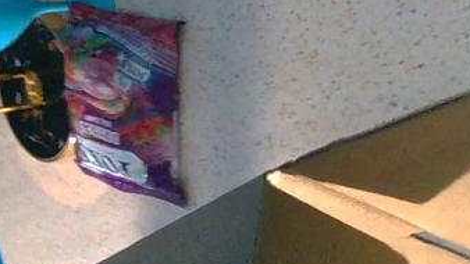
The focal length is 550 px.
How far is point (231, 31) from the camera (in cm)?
39.4
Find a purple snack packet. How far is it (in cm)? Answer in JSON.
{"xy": [124, 114], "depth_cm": 43.3}
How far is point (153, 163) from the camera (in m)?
0.445
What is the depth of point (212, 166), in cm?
43.3
